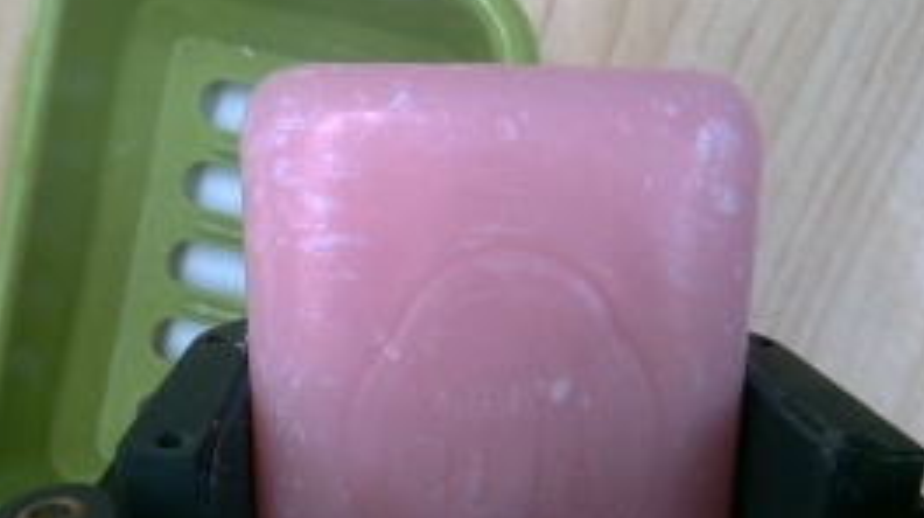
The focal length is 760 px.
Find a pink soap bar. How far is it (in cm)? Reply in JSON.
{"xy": [502, 211], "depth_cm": 6.3}
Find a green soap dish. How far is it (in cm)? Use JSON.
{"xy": [173, 22], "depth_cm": 15.5}
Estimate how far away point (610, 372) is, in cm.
6.6
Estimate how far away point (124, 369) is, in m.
0.164
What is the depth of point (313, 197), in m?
0.063
